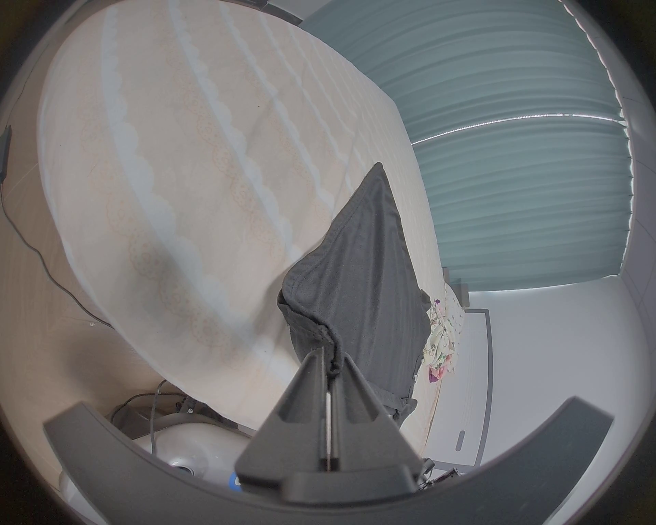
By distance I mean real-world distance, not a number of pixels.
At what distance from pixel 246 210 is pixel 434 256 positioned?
3.901ft

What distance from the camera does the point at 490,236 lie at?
1.317 metres

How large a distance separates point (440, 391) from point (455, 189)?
1.690 m

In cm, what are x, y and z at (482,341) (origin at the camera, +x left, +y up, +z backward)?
(-140.1, -71.3, -119.8)

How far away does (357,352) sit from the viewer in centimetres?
21.4

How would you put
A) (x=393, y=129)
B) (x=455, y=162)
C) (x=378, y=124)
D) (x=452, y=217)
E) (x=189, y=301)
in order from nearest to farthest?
1. (x=189, y=301)
2. (x=378, y=124)
3. (x=393, y=129)
4. (x=455, y=162)
5. (x=452, y=217)

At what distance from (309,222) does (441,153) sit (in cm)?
164.6

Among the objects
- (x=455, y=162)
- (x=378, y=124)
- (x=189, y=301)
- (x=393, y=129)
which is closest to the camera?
(x=189, y=301)

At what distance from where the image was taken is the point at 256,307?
12.5 cm

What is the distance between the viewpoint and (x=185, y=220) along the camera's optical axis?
8.8 cm

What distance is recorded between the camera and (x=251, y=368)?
0.382ft

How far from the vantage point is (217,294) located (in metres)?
0.104

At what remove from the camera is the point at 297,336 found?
0.420 ft

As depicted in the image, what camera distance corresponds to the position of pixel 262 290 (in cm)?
13.0

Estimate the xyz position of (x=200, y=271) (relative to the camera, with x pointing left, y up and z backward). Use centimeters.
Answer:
(7.9, -0.5, -9.5)

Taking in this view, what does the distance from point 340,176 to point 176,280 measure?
0.740ft

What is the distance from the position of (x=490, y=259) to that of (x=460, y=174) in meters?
0.946

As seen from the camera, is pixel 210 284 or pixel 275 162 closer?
pixel 210 284

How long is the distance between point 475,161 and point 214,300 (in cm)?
181.6

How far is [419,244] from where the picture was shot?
63.8 centimetres

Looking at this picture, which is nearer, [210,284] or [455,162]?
[210,284]

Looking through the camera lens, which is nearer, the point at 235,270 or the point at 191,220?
the point at 191,220

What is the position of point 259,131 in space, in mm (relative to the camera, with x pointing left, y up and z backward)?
(62, 119, -131)
